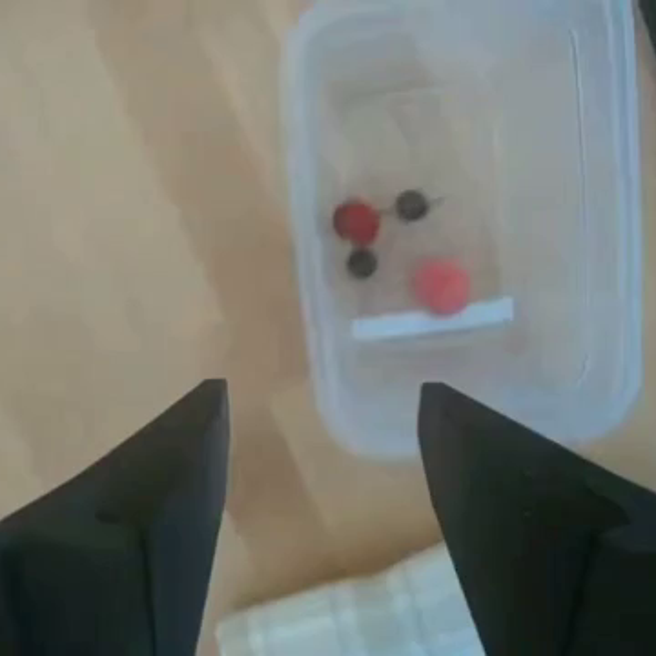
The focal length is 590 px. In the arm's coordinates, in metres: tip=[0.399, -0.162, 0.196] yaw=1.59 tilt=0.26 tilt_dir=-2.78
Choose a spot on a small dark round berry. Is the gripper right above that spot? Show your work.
Small dark round berry: at (361, 263)
Going straight down, the gripper lands at: (324, 320)
Error right in the image: about 0.018 m
Error up in the image: about 0.030 m
Image right, in the arm's axes = (cos(yaw), sin(yaw)) = (cos(1.59), sin(1.59)) = (-0.019, 1.000)
Image up, in the arm's axes = (-sin(yaw), cos(yaw)) = (-1.000, -0.019)
Move = error right * image right + error up * image up = 0.018 * (-0.019, 1.000) + 0.030 * (-1.000, -0.019) = (-0.030, 0.017) m
Target = tip + move = (0.399, -0.162) + (-0.030, 0.017) = (0.369, -0.145) m
Distance to move = sqrt((-0.030)^2 + 0.017^2) = 0.034 m
Lined up (within 0.02 m)? 0.034 >= 0.02, so no
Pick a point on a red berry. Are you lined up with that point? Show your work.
Red berry: at (356, 217)
Going straight down, the gripper lands at: (324, 320)
Error right in the image: about 0.015 m
Error up in the image: about 0.052 m
Image right, in the arm's axes = (cos(yaw), sin(yaw)) = (cos(1.59), sin(1.59)) = (-0.019, 1.000)
Image up, in the arm's axes = (-sin(yaw), cos(yaw)) = (-1.000, -0.019)
Move = error right * image right + error up * image up = 0.015 * (-0.019, 1.000) + 0.052 * (-1.000, -0.019) = (-0.052, 0.014) m
Target = tip + move = (0.399, -0.162) + (-0.052, 0.014) = (0.347, -0.148) m
Distance to move = sqrt((-0.052)^2 + 0.014^2) = 0.054 m
Lined up (within 0.02 m)? 0.054 >= 0.02, so no
